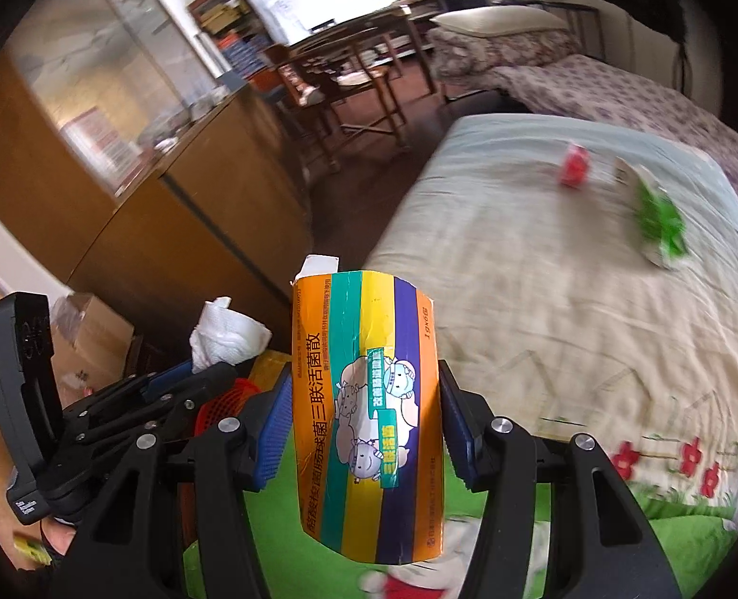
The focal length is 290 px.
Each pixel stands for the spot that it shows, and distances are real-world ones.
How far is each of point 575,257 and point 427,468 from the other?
8.67 inches

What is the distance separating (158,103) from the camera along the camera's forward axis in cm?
70.1

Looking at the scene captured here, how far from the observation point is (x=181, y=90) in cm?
74.4

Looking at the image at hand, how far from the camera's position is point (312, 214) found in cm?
136.1

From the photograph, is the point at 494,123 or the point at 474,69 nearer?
the point at 494,123

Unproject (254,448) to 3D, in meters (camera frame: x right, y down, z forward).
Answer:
(-0.032, 0.042, 0.070)

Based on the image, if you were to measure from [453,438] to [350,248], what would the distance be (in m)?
1.066

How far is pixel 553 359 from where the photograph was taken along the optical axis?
0.577 ft

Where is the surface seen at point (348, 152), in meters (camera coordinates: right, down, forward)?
(-0.119, -0.873, 1.591)

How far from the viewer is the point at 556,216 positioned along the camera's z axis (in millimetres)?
235

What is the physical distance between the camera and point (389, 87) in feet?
4.459

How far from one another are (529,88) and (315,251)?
1.085 metres

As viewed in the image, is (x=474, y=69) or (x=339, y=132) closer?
(x=474, y=69)

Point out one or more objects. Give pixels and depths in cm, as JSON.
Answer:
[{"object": "striped orange carton", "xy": [366, 418], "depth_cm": 8.3}]

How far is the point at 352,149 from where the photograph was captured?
1.584m

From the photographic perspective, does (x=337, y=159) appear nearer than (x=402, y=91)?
Yes

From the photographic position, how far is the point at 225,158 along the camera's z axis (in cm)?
66.6

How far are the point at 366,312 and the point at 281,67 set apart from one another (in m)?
1.492
